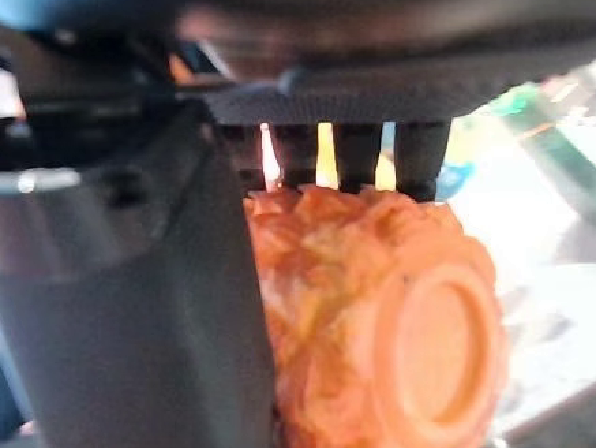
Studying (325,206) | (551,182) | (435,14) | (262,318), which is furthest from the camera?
(551,182)

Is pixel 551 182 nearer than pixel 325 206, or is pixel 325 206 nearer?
pixel 325 206

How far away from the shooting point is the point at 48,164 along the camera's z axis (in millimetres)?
46

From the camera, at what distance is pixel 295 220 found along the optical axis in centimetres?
9.4

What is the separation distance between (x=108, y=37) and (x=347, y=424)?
7.2cm

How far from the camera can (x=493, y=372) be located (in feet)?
0.30

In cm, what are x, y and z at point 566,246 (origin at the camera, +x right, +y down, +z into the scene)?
(20.1, 1.7, 30.1)

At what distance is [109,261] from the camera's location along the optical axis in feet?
0.15

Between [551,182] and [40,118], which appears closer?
[40,118]

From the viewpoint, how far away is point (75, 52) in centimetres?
5.0

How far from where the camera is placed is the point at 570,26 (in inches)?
1.77

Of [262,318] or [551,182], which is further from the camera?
[551,182]

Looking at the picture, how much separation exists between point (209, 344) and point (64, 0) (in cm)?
4.2

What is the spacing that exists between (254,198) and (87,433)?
0.206 feet

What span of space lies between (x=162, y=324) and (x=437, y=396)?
0.211 feet

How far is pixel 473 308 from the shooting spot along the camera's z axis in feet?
0.30

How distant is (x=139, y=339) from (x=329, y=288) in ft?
0.13

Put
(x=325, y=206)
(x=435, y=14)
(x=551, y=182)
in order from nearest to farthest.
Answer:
(x=435, y=14) → (x=325, y=206) → (x=551, y=182)

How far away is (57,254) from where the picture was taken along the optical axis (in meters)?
0.04

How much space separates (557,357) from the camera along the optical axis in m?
0.25

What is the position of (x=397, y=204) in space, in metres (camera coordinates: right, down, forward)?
(0.023, -0.005, 0.095)

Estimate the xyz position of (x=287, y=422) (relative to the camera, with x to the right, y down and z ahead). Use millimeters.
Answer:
(-2, 38, 77)
